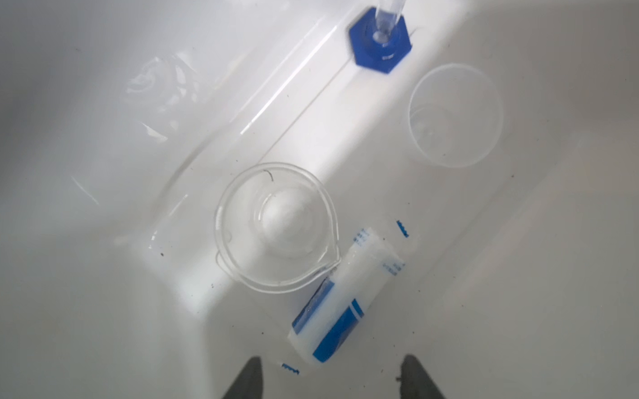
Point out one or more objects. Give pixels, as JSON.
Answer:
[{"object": "clear cup", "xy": [455, 116]}, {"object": "clear spouted beaker", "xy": [277, 229]}]

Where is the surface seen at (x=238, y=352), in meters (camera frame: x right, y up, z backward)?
(-0.056, -0.100, -0.213)

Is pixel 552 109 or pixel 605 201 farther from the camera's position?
pixel 552 109

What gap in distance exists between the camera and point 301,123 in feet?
0.695

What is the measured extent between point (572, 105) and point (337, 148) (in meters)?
0.169

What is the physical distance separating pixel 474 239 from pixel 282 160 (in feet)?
0.477

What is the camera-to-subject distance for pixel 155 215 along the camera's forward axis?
21.4 centimetres

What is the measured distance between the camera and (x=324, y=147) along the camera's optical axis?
0.212m

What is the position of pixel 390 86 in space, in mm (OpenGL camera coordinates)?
(50, 74, -212)

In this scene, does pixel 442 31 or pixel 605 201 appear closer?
pixel 605 201

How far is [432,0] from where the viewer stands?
210mm

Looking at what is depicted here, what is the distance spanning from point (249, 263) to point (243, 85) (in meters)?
0.114

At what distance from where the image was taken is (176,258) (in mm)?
213

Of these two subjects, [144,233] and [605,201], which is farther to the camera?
[144,233]

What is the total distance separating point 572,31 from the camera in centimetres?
16.9

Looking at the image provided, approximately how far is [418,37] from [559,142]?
0.124m

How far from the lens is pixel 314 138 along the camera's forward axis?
0.212 meters

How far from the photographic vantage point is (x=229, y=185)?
212 mm
